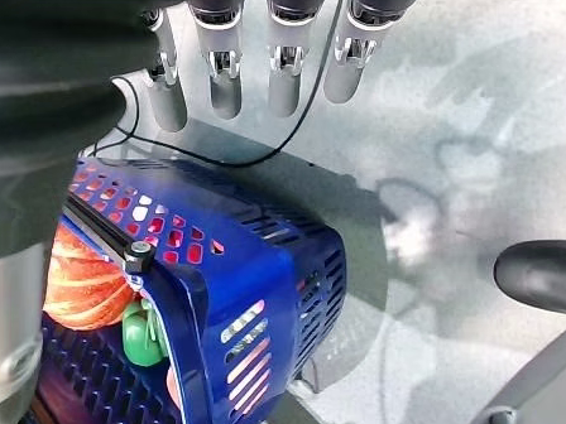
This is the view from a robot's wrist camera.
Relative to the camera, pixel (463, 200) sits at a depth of 51 cm.
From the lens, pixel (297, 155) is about 60 cm away.
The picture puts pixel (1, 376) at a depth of 7 cm.
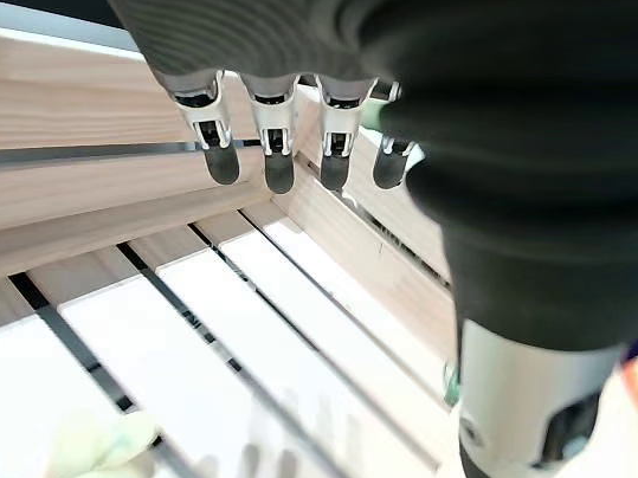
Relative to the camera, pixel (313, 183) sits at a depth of 48 cm.
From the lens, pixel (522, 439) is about 7 cm away.
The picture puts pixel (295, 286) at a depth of 41 cm.
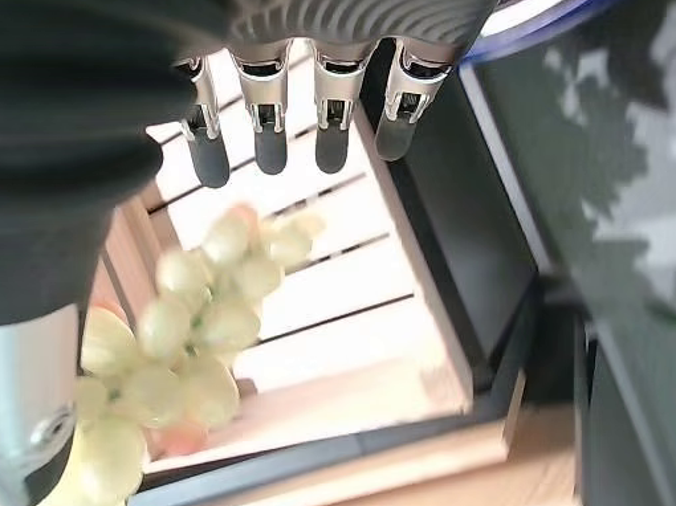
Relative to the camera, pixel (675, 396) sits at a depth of 68 cm.
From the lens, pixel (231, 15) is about 6 cm away.
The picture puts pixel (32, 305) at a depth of 6 cm.
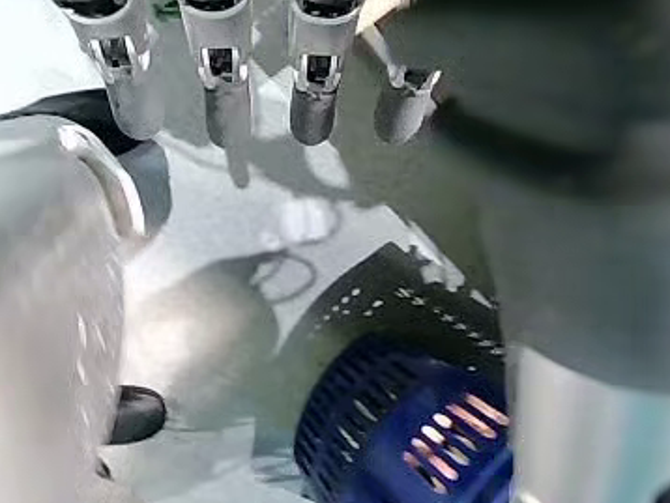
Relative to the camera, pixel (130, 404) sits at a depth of 62 cm.
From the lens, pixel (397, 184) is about 73 cm away.
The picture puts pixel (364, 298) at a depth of 75 cm.
